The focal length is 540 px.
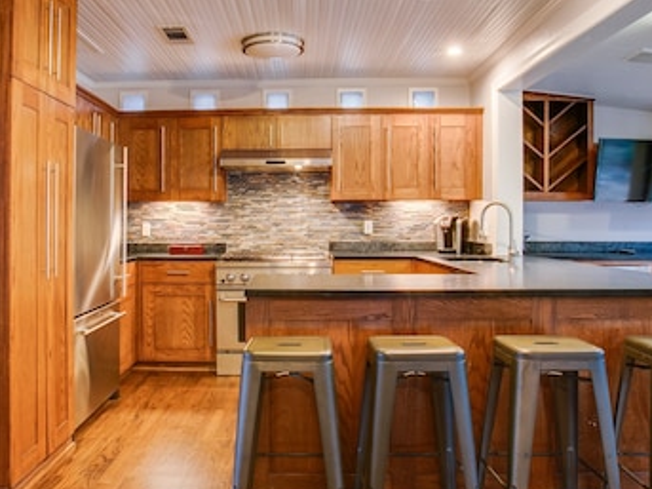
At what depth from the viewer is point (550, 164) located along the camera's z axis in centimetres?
510

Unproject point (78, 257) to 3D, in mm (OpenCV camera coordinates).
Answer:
(-1398, 71, 2951)

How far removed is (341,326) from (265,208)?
115 inches

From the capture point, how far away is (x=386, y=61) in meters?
4.44

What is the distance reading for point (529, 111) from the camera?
4.95 meters

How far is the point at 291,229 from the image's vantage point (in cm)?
502

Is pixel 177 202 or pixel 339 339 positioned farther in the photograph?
pixel 177 202

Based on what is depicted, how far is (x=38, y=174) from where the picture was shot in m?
2.42

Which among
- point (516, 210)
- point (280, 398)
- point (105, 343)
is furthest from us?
point (516, 210)

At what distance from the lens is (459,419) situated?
6.15 feet

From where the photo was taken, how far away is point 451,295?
2225 mm

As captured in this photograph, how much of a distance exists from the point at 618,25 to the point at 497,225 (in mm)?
2084

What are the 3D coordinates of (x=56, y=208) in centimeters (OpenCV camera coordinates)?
(-134, -18, 258)

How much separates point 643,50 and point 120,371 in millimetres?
4319

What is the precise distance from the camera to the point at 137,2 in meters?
3.06

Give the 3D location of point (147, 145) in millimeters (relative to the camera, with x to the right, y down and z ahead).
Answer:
(-1598, -884, 4653)

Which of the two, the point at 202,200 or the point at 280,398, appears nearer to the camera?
the point at 280,398

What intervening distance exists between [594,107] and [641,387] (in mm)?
3527

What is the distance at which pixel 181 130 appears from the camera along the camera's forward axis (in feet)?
15.3

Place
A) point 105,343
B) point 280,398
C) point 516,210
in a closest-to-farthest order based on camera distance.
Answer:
point 280,398 < point 105,343 < point 516,210

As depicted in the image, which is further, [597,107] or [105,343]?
[597,107]

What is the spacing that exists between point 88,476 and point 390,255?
2.70 m

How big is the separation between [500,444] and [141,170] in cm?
364
